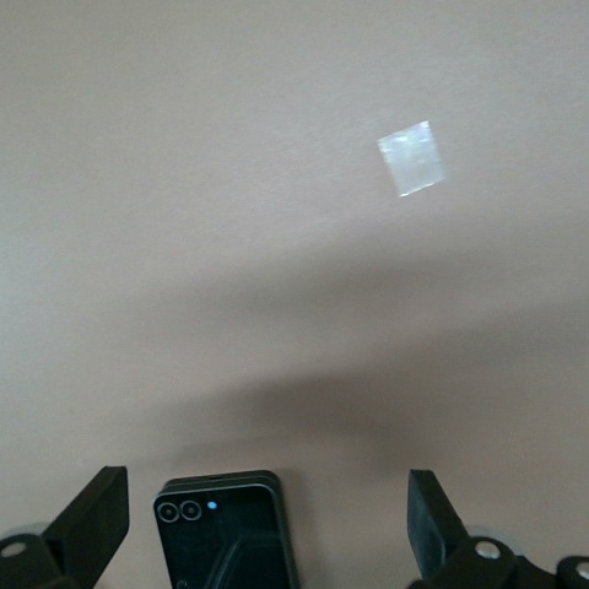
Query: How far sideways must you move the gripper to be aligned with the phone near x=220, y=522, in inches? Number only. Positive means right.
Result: -1.3
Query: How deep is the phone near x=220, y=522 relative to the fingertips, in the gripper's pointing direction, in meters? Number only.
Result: 0.094
